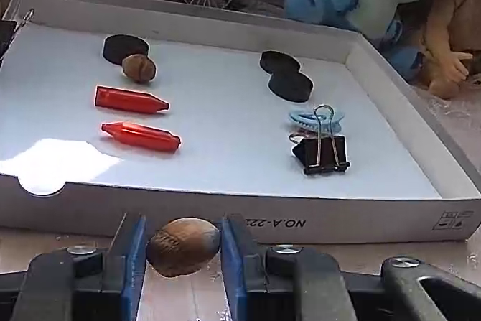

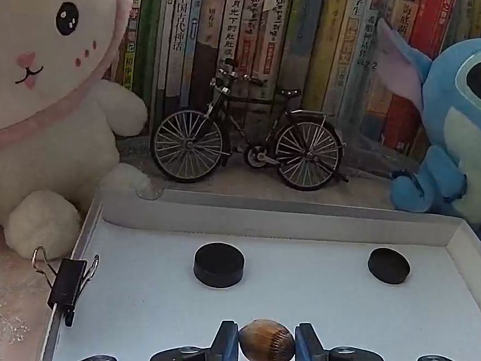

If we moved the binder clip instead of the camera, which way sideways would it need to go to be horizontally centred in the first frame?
left
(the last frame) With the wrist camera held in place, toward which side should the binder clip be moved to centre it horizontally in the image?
right
